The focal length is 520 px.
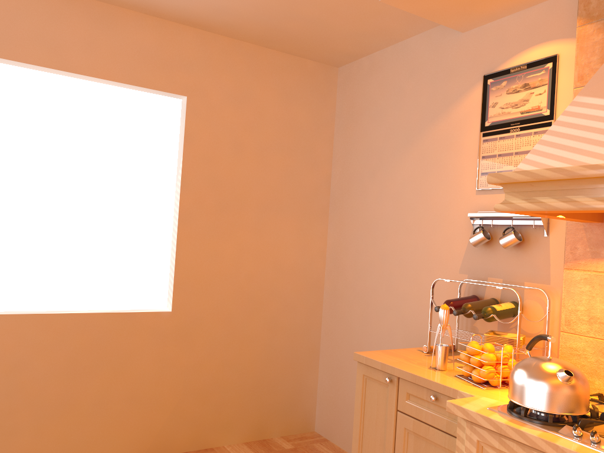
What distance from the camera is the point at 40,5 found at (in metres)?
2.87

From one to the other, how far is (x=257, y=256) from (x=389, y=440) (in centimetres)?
163

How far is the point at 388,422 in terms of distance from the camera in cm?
231

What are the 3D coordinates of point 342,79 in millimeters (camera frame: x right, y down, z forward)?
(302, -1083, 3851)

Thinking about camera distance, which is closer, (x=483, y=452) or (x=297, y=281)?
(x=483, y=452)

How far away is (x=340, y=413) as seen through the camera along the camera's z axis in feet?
11.8

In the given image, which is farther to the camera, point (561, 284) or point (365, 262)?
point (365, 262)

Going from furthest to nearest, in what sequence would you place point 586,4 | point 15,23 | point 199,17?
point 199,17 > point 15,23 > point 586,4

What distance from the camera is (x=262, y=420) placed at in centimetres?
362

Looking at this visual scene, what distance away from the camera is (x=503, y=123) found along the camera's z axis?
8.59ft

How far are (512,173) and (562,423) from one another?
2.63ft

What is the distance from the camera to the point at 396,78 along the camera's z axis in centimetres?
335

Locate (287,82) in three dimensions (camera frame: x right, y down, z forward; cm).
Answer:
(-10, -102, 369)

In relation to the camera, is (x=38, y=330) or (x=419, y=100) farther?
(x=419, y=100)

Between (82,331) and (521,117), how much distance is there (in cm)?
263

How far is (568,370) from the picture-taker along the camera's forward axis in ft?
5.31

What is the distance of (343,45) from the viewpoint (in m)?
3.46

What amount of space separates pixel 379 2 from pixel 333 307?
2.03 m

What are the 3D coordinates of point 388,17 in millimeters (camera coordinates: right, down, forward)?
(493, -1193, 2985)

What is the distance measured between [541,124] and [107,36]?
242 cm

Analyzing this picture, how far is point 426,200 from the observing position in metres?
3.04

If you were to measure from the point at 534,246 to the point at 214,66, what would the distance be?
222cm

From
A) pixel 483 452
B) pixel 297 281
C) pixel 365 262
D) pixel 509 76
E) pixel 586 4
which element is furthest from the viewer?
pixel 297 281
